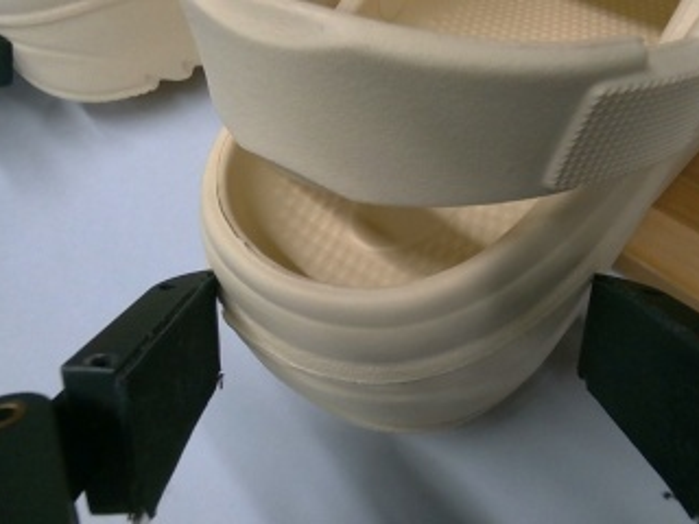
From the camera's point of view, is pixel (217, 363) or pixel (239, 356) farther away?
a) pixel (239, 356)
b) pixel (217, 363)
-> a
What depth would a depth sensor at the camera report for pixel (328, 483)?
a) 12 centimeters
b) 6 centimeters
-> a
Looking at this photo, is pixel (514, 79) or pixel (158, 151) farther from where the picture was taken?
a) pixel (158, 151)
b) pixel (514, 79)
-> a
Distance of pixel (116, 221) relative to pixel (328, 483)?
a) 13 centimeters
b) 23 centimeters
c) 42 centimeters
-> a
